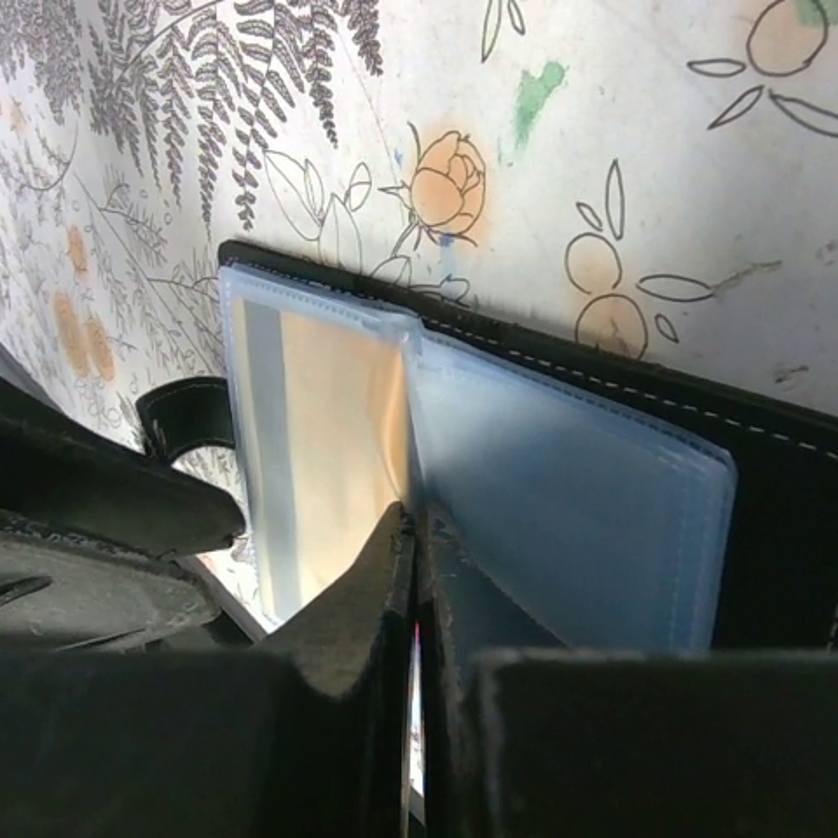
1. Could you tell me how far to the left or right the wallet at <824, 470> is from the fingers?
1.8 in right
